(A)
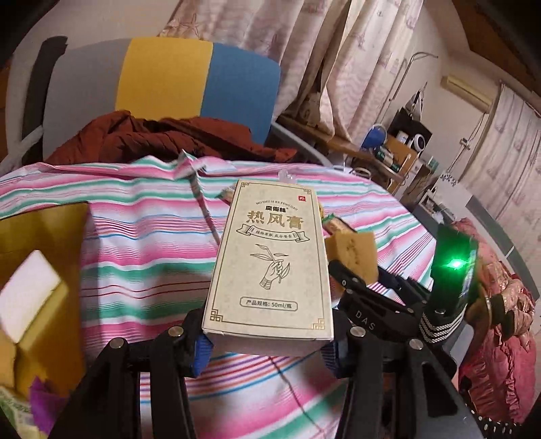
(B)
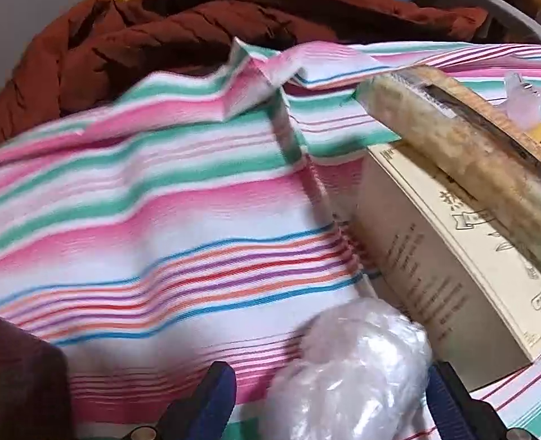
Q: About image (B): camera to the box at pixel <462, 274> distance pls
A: 9 centimetres
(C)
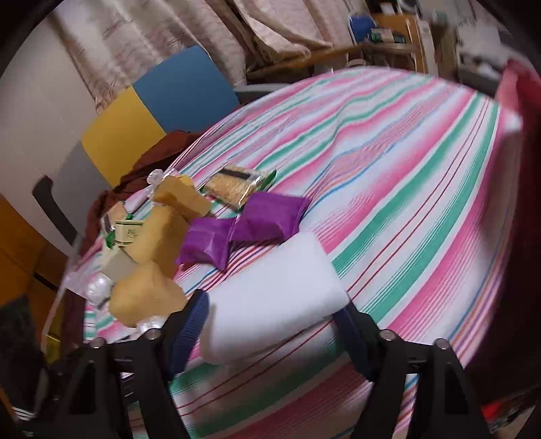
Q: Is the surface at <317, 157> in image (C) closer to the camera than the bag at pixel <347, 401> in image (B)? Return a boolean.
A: false
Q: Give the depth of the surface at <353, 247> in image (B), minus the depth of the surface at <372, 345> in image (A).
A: 9 centimetres
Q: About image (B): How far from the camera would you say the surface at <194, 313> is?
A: 14 centimetres
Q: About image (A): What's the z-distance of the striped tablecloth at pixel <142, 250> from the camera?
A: 20 centimetres
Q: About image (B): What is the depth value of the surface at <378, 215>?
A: 13 centimetres
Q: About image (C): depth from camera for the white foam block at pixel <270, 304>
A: 11 centimetres
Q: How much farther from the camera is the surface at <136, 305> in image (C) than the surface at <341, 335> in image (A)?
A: 6 centimetres
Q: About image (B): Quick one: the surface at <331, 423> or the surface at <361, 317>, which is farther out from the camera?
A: the surface at <361, 317>
